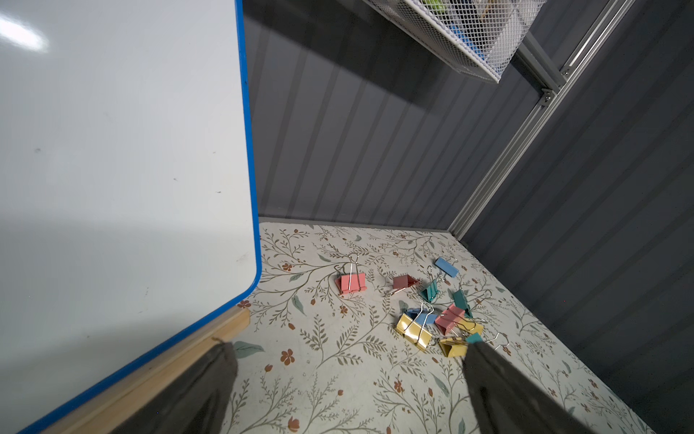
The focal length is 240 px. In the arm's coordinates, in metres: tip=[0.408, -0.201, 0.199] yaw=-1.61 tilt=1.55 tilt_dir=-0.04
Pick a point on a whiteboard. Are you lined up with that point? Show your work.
Whiteboard: pixel (131, 246)
Spot straight below the gripper: below the image
Error right in the image ≈ -0.119 m
Error up in the image ≈ 0.054 m
Image right, in the arm's axes = (cos(yaw), sin(yaw)) = (cos(-1.61), sin(-1.61)) = (-0.039, -0.999)
Image up, in the arm's axes = (-sin(yaw), cos(yaw)) = (0.999, -0.039)
Move = error right × image right + error up × image up = -0.119 × (-0.039, -0.999) + 0.054 × (0.999, -0.039) = (0.059, 0.117) m
Goal = tip + move = (0.408, -0.201) + (0.059, 0.117) = (0.467, -0.084) m
Length of the move = √(0.059² + 0.117²) = 0.131 m
Lined up (within 0.02 m)? 0.131 ≥ 0.02, so no
